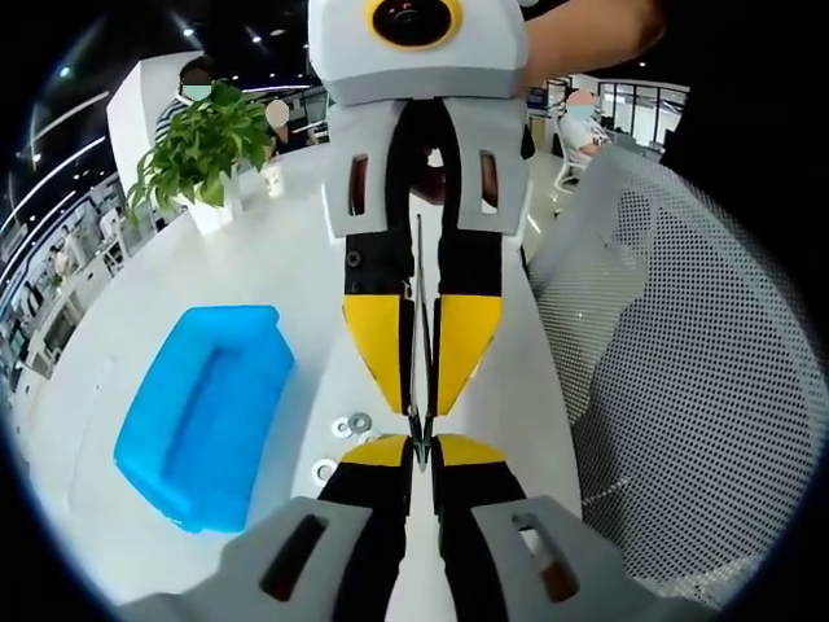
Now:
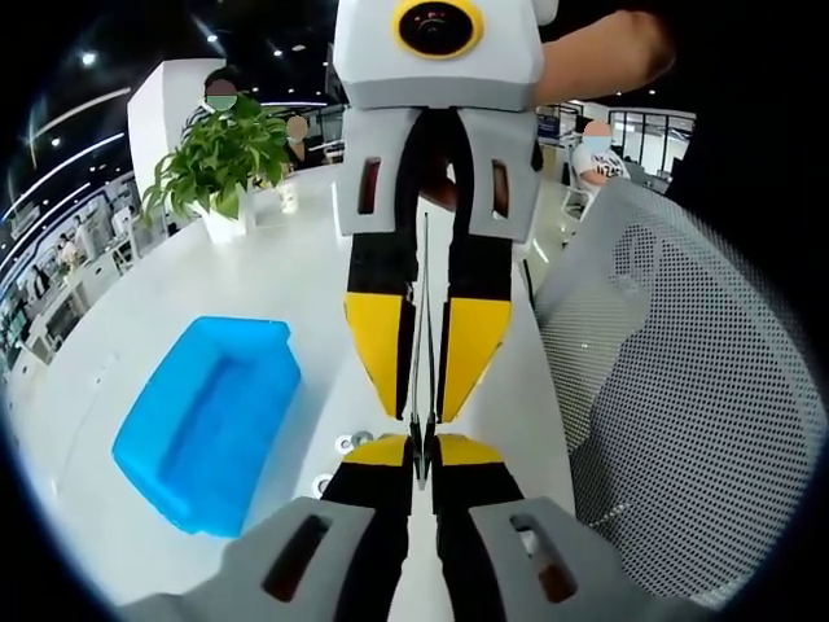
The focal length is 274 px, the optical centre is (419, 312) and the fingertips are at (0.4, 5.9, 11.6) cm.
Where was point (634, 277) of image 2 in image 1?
[630, 245]
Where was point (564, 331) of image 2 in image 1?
[560, 300]
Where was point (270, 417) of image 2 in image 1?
[265, 405]
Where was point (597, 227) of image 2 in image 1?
[591, 197]
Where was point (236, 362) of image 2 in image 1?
[228, 351]
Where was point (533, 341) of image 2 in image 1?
[529, 315]
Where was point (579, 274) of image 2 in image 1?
[574, 243]
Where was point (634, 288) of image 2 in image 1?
[630, 256]
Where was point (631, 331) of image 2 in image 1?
[629, 300]
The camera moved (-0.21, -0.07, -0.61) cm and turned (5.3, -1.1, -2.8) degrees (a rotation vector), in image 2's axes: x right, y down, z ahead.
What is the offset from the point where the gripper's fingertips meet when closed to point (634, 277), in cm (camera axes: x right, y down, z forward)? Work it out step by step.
Match in image 1: (630, 245)
Lens distortion: too large to triangulate
Estimated depth ≈ 17.4 cm
Right of the camera ≈ 17.7 cm
Down from the camera ≈ -2.9 cm
Offset = (right, down, depth) − fingertips = (17.7, -2.9, 17.4) − (0.4, 5.9, 11.6) = (17.3, -8.8, 5.8) cm
Between the fingers? no
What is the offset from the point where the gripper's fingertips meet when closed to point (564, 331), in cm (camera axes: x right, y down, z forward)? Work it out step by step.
Match in image 1: (560, 300)
Lens distortion: small
Corrected for the turn = (560, 300) rotated by (-5.3, 1.1, 2.8) degrees = (567, 332)
Parallax in x = 567 − 564 = 3 px, too small to triangulate
Estimated depth ≈ 24.0 cm
Right of the camera ≈ 14.1 cm
Down from the camera ≈ 1.8 cm
Offset = (right, down, depth) − fingertips = (14.1, 1.8, 24.0) − (0.4, 5.9, 11.6) = (13.7, -4.1, 12.4) cm
Between the fingers? no
